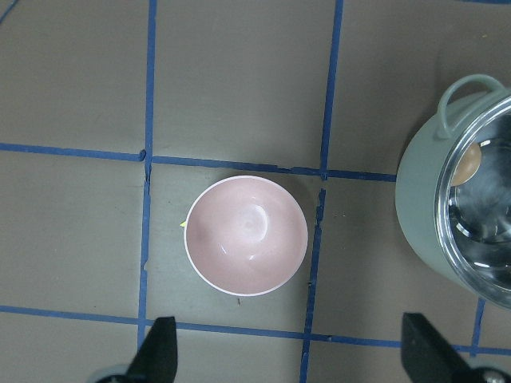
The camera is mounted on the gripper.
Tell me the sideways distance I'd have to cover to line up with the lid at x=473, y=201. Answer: Approximately 0.257 meters to the right.
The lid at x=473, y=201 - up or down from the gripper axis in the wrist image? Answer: Up from the camera's view.
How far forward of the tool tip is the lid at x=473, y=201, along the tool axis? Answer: The lid at x=473, y=201 is 0.304 meters ahead.
